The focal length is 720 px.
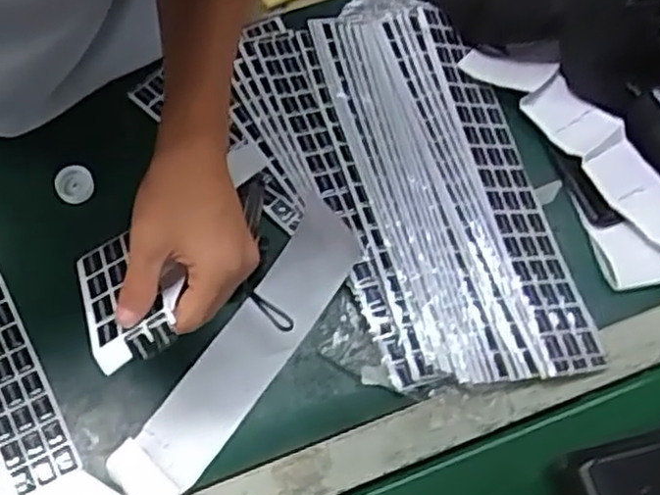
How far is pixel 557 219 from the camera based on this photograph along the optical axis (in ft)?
2.168

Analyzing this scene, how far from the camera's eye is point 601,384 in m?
0.618

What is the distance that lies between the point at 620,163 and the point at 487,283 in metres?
0.177

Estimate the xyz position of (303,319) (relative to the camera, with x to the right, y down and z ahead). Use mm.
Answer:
(-23, 59, 595)

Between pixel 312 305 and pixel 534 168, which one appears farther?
pixel 534 168

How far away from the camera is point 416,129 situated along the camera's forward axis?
2.167 ft

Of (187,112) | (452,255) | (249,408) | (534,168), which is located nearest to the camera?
(187,112)

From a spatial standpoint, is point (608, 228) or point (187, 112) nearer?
point (187, 112)

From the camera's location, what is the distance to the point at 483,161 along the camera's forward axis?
25.65 inches

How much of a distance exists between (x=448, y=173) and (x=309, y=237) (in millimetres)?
133

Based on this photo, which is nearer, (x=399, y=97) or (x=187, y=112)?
(x=187, y=112)

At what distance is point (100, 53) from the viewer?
55.6cm

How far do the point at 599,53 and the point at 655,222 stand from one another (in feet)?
0.520

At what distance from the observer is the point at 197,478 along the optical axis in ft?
1.715

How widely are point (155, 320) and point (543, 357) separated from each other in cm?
31.5

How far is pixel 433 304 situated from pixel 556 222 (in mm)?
146

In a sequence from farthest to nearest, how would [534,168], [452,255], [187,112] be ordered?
[534,168], [452,255], [187,112]

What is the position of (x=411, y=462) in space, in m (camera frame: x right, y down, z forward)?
(0.059, 0.163, 0.557)

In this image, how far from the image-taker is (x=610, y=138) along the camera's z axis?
0.680m

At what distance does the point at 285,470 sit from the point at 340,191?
0.780 feet

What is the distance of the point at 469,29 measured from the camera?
70.3 centimetres

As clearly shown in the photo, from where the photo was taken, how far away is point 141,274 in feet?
1.386

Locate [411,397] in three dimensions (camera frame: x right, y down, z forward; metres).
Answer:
(0.061, 0.117, 0.572)
